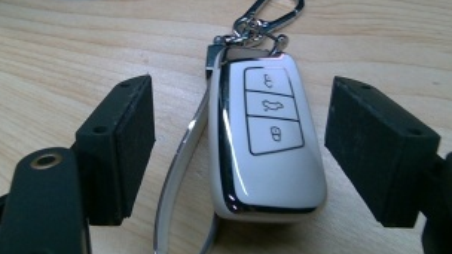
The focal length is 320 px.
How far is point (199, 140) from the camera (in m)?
0.14
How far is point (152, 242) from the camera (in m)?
0.12
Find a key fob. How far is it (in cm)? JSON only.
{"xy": [266, 174], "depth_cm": 10.0}
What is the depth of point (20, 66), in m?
0.16
